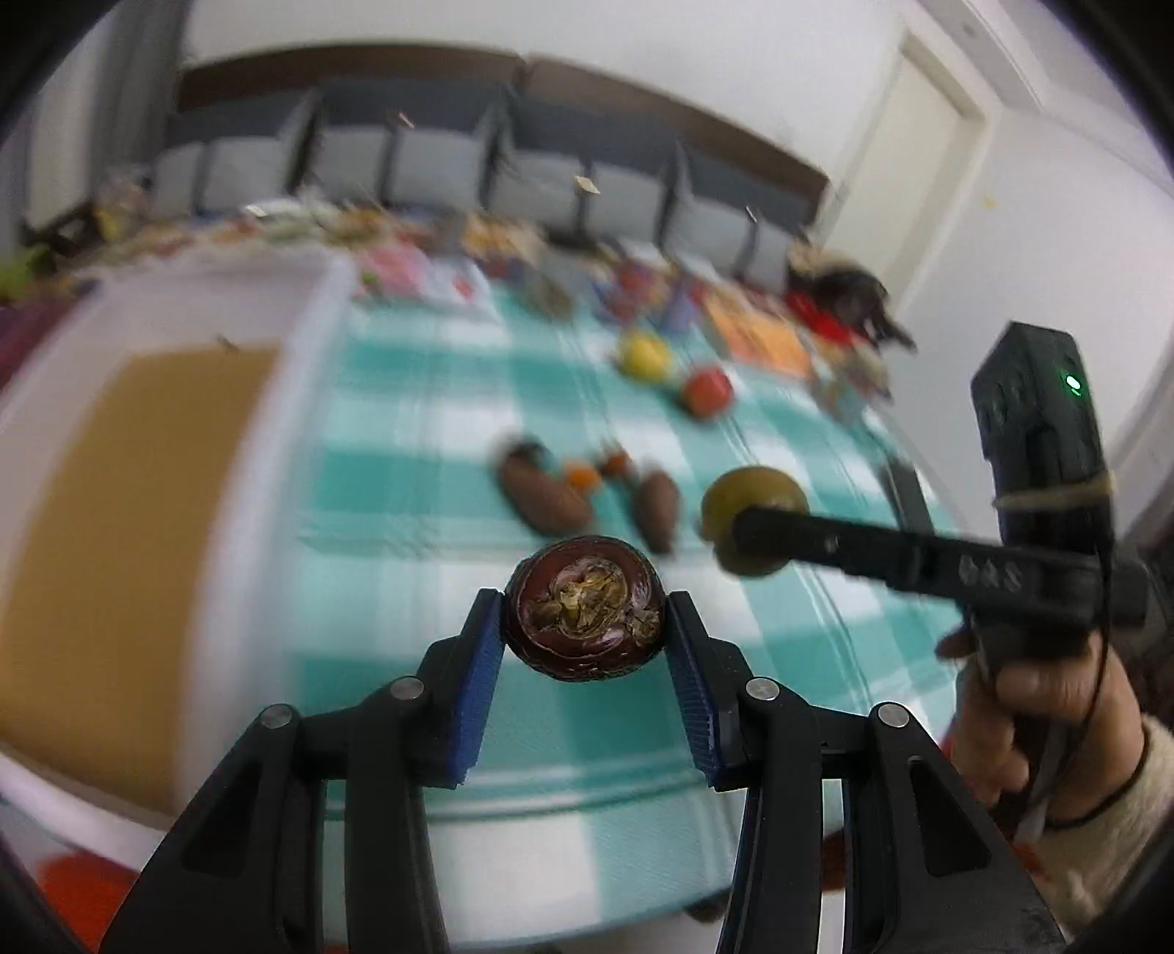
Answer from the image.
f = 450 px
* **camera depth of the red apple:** 48.7 cm.
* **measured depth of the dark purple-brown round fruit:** 11.3 cm.
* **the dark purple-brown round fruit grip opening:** 4.2 cm.
